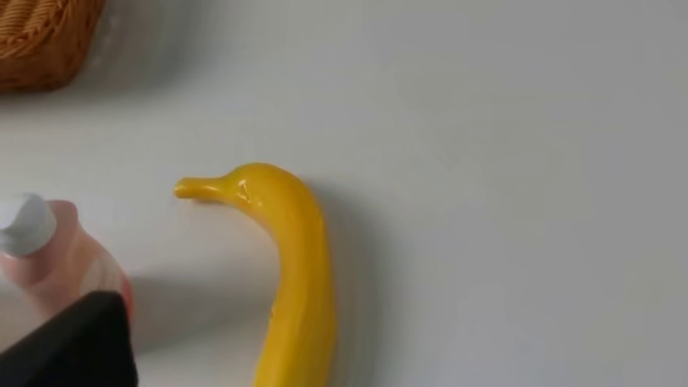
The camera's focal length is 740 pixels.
[request] fingertips to the bottle at (49, 257), forward component along the approach axis only? Tell me briefly.
[reply] About 20.1 centimeters.
[request] For alignment with the bottle at (49, 257), what lateral step should the arm take? Tell me briefly.
[reply] For the bottle at (49, 257): 15.5 centimeters to the left.
